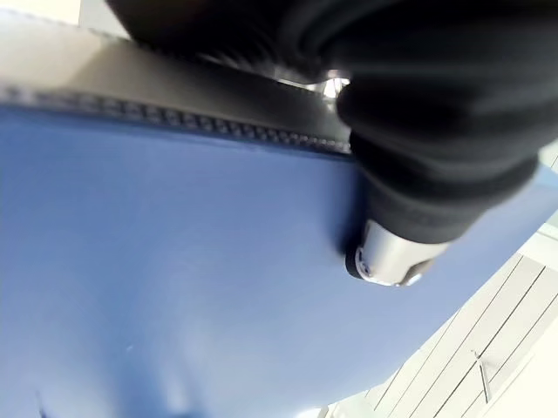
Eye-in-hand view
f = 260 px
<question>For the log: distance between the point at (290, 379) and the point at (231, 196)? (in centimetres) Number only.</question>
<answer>13.5</answer>
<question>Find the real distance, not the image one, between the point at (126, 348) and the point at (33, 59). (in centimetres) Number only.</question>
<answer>9.3</answer>
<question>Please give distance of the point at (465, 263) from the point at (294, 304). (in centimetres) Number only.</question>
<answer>9.1</answer>
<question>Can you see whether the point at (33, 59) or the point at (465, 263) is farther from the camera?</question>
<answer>point at (465, 263)</answer>
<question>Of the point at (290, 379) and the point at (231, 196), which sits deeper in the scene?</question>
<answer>point at (290, 379)</answer>
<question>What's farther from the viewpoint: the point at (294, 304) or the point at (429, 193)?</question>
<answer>point at (294, 304)</answer>
